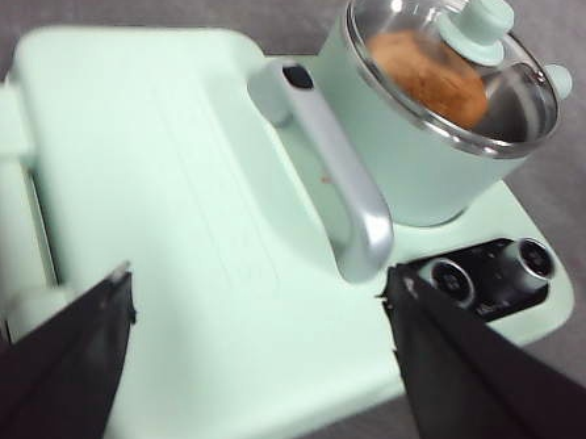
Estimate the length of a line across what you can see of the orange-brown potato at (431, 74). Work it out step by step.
Physical span ≈ 9.0 cm
Opposite edges: (379, 34), (484, 115)
Span in the image = √((484 - 379)² + (115 - 34)²) = 133 px
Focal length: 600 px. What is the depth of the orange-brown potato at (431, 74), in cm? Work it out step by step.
Depth = focal length × physical span / span in the image = 600 × 9.0 / 133 = 40.6 cm
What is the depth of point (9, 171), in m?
0.303
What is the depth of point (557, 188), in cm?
59.8
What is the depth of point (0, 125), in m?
0.314
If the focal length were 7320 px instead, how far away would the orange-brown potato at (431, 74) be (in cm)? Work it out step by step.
Depth = focal length × physical span / span in the image = 7320 × 9.0 / 133 = 495.3 cm
